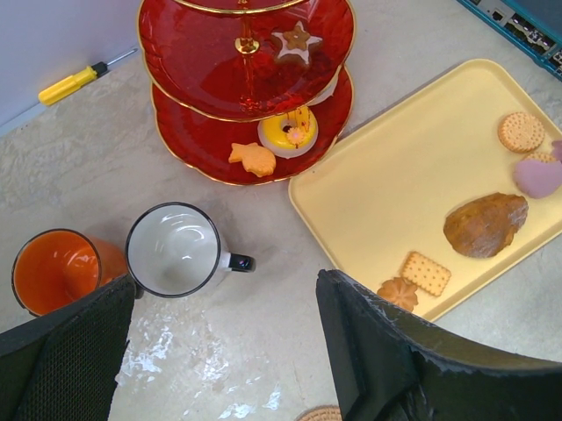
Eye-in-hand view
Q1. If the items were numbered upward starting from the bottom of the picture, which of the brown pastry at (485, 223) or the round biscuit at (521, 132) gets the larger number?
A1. the round biscuit

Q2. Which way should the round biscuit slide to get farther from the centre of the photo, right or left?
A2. right

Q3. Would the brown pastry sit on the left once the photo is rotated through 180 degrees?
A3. yes

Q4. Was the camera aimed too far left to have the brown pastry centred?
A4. yes

